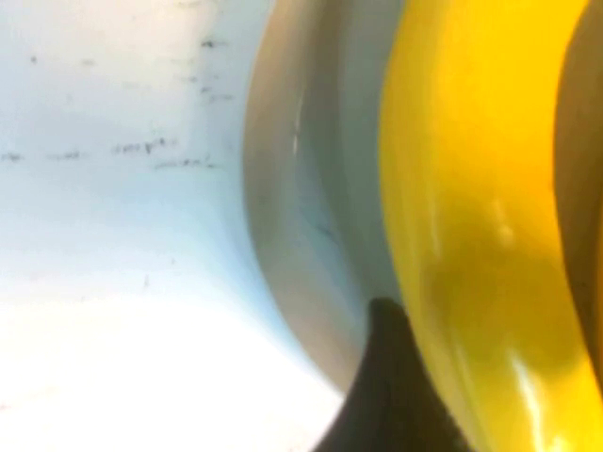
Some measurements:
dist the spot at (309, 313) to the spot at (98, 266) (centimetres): 6.9
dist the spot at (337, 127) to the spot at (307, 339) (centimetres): 6.7
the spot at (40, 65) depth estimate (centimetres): 16.7
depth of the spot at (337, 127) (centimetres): 16.4
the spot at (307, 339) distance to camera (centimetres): 18.0
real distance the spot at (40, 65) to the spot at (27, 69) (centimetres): 0.4
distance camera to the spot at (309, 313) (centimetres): 17.8
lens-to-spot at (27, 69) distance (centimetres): 16.7
